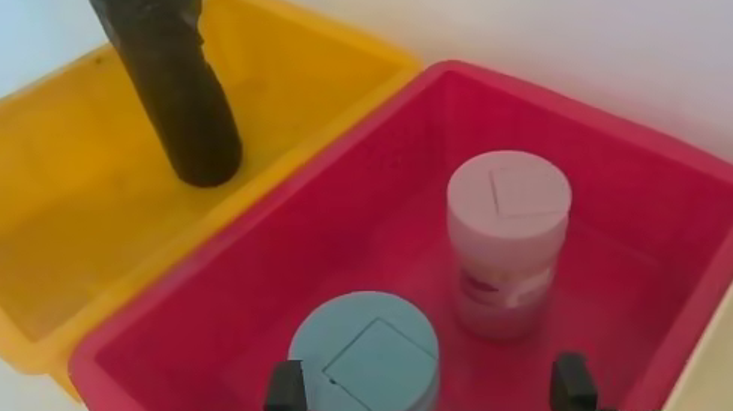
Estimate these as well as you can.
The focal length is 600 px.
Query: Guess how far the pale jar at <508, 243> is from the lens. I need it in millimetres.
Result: 227 millimetres
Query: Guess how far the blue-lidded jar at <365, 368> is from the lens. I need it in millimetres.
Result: 190 millimetres
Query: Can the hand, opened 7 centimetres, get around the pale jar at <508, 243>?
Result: yes
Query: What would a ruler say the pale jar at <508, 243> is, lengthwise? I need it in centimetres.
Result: 9 centimetres
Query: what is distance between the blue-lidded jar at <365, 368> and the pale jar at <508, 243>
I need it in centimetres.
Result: 8 centimetres
